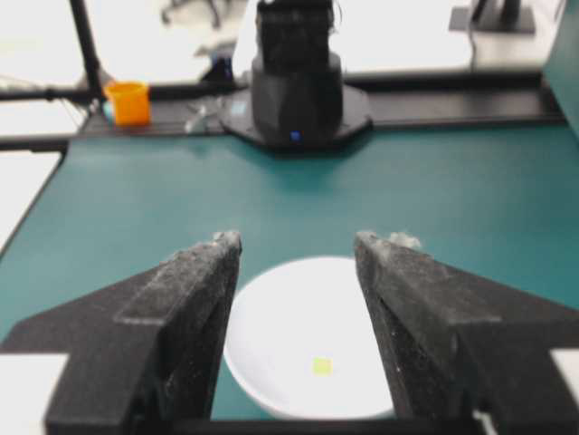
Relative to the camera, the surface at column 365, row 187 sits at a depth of 68 cm.
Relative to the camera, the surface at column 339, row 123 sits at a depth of 76 cm.
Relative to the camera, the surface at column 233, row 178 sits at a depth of 70 cm.
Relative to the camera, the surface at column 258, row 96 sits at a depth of 76 cm.
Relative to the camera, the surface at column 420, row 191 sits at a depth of 66 cm.
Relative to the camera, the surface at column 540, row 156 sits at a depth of 72 cm.
